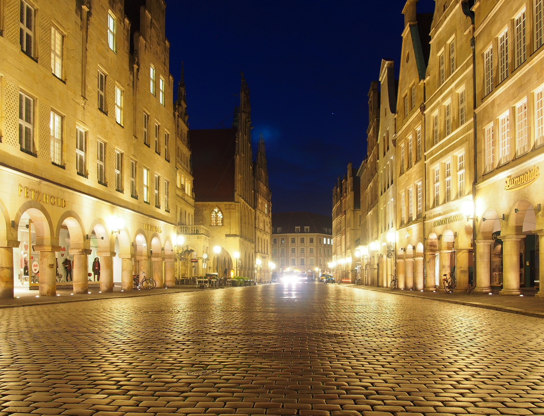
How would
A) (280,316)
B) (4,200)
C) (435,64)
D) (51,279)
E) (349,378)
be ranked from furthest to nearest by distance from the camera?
(435,64), (51,279), (4,200), (280,316), (349,378)

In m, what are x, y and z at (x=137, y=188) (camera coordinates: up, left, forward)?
(1.25, 8.47, 35.50)

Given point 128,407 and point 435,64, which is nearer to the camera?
point 128,407

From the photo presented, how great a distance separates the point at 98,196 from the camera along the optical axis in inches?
1128

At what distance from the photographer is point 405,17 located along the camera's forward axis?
40.8 m

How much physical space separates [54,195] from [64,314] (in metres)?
9.42

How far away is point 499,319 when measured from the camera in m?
14.0

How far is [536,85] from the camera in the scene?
20312 mm

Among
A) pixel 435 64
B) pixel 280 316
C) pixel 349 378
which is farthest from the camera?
pixel 435 64

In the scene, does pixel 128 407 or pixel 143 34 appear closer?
pixel 128 407

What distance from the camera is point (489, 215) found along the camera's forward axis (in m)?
25.1

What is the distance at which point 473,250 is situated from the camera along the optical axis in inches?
1046

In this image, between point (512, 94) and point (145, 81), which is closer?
point (512, 94)

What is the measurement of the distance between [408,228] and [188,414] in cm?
3571

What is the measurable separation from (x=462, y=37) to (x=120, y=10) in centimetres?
1947

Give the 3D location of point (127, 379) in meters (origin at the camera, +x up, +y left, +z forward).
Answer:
(-1.94, 1.62, 6.35)

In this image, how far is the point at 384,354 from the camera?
8.19 m

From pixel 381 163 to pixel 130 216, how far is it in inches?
1065

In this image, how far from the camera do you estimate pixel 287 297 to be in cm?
2644

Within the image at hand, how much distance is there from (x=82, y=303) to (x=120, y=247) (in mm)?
12737

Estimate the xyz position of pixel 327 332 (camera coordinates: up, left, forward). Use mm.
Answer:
(-2457, -1091, 11078)

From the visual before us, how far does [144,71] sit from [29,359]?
32330 mm

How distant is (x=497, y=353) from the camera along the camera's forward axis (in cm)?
824
